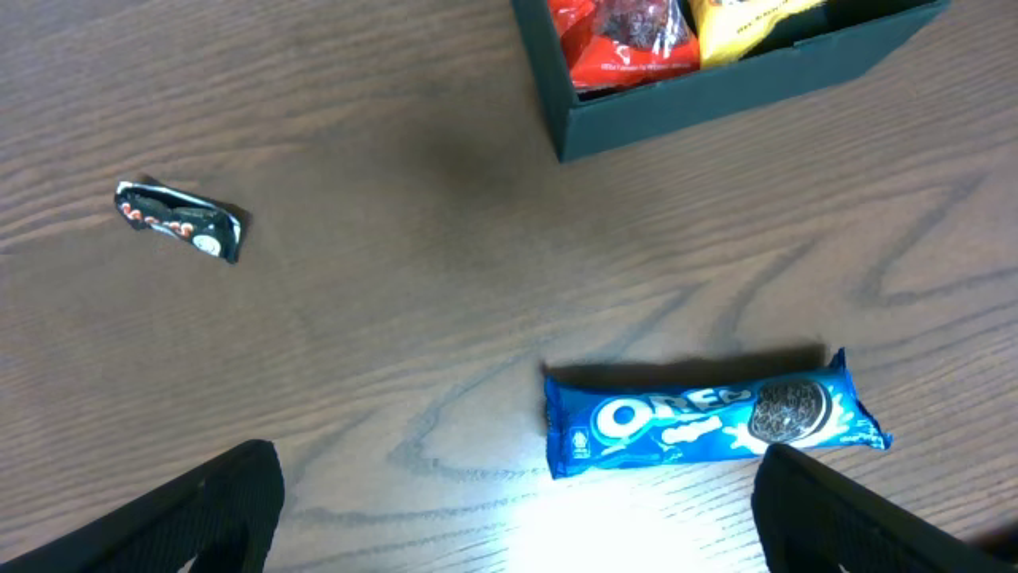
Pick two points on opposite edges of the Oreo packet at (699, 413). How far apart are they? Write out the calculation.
Physical size ≈ 16.6 cm
Edges: (549, 427), (858, 399)
Size in pixels = √((858 - 549)² + (427 - 399)²) = 310 px
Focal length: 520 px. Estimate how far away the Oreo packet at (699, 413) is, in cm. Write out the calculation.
Distance = focal length · physical size / size in pixels = 520 · 16.6 / 310 = 27.8 cm
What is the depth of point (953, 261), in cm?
32.0
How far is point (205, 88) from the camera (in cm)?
34.9
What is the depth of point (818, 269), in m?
0.322
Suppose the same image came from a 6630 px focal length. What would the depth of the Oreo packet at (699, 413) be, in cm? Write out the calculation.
Distance = focal length · physical size / size in pixels = 6630 · 16.6 / 310 = 355.0 cm
